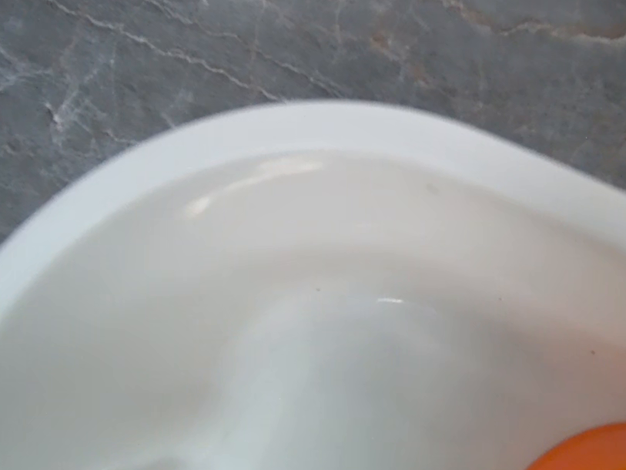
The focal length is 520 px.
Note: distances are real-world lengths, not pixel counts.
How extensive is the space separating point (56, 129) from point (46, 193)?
0.015 metres

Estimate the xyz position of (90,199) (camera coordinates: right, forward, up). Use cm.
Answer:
(-2.4, 6.7, 0.4)

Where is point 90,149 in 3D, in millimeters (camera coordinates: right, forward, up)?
(-53, 147, 19)

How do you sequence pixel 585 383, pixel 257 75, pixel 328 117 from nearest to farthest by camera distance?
pixel 328 117 < pixel 585 383 < pixel 257 75

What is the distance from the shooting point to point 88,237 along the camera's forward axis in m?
0.068

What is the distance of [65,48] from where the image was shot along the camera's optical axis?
15.3cm

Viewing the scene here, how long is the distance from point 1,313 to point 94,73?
0.096 m

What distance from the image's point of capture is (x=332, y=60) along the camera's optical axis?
134 mm

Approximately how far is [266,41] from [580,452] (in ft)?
0.381

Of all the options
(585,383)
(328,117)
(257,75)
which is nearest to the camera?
(328,117)

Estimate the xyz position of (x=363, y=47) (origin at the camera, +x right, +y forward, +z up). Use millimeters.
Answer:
(14, 132, 44)

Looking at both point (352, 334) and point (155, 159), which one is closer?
point (155, 159)

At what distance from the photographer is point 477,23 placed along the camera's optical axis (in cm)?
12.5

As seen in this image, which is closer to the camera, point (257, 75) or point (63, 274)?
point (63, 274)

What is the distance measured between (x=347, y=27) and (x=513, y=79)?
0.044m

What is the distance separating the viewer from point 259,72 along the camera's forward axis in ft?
0.453

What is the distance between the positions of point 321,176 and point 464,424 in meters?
0.070

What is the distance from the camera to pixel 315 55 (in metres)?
0.135

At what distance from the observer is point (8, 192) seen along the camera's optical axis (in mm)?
151

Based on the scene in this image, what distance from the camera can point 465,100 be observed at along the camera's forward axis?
0.404 ft

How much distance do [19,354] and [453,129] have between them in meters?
0.058

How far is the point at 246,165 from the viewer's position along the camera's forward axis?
0.211 ft
